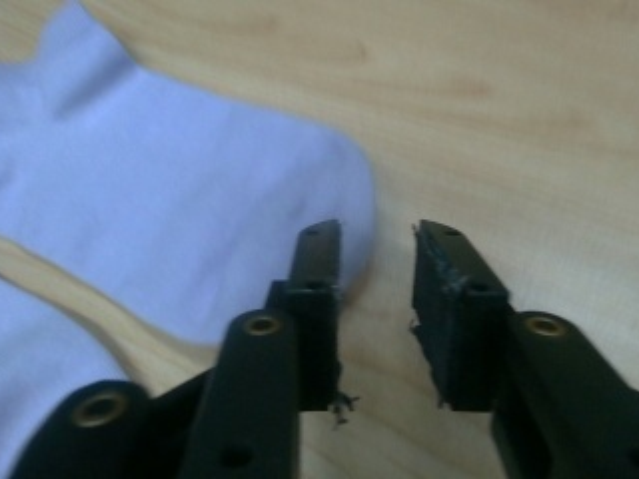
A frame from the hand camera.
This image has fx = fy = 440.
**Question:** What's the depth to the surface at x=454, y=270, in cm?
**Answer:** About 7.9 cm

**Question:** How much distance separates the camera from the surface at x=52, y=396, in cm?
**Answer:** About 13.3 cm

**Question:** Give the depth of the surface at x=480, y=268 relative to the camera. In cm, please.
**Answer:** About 7.9 cm

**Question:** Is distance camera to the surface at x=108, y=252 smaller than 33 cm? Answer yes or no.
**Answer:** Yes

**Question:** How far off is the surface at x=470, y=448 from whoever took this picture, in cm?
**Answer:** About 11.8 cm

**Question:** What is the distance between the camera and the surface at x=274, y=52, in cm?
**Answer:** About 17.8 cm

